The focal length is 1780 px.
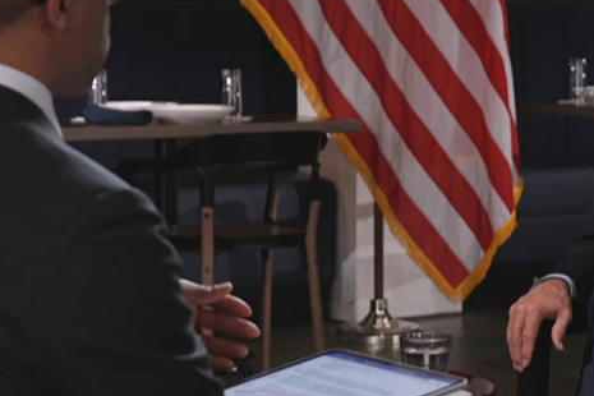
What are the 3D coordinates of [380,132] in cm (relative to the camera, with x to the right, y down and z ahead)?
(28, -22, 593)

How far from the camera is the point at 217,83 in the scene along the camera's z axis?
6.70 m

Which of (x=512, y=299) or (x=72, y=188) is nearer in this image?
(x=72, y=188)

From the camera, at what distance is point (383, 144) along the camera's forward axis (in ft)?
19.5

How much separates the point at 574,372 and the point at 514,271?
4.52 feet

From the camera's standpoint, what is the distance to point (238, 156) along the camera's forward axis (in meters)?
5.15

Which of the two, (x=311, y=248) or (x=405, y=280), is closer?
(x=311, y=248)

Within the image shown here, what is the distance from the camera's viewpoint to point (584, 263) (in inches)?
114

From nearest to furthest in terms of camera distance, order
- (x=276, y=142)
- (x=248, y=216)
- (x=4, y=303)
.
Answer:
1. (x=4, y=303)
2. (x=276, y=142)
3. (x=248, y=216)

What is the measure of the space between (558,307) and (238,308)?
0.86 m

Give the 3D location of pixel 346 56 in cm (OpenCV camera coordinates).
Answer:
(16, -47, 587)

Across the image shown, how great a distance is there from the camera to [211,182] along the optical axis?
5179 mm

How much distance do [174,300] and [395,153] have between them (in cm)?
448

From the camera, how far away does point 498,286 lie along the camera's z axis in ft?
22.3

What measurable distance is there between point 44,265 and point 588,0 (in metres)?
6.43

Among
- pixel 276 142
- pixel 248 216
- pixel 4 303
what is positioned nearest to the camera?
pixel 4 303

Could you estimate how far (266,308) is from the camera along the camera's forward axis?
5384mm

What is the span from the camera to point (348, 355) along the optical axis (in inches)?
88.6

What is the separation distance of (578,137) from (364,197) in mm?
1230

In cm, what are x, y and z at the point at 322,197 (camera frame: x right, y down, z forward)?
(9, 0, 634)

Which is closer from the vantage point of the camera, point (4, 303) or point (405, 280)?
point (4, 303)

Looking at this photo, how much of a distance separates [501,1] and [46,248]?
15.4ft

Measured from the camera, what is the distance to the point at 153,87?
6.53m
